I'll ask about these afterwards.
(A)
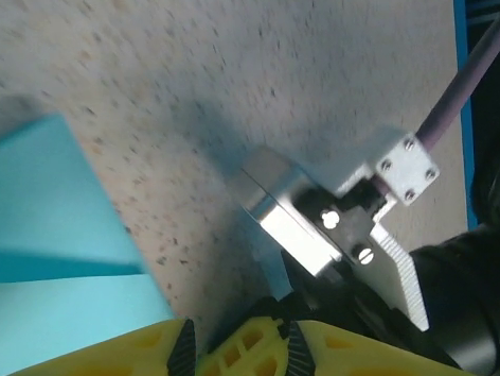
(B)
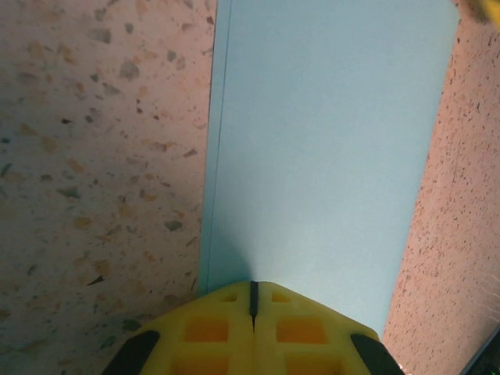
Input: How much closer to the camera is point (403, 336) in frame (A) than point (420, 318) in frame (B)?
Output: 56 millimeters
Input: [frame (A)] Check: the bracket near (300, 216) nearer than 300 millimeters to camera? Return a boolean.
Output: true
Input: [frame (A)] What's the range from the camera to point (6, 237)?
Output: approximately 123 millimeters
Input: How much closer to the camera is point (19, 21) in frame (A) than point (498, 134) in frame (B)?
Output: 67 millimeters
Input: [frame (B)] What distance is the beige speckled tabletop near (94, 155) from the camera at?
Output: approximately 59 millimeters
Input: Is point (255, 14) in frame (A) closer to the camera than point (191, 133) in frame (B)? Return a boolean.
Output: false
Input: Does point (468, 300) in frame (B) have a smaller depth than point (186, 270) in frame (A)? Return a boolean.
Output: false
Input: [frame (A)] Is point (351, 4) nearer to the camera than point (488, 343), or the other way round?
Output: point (488, 343)
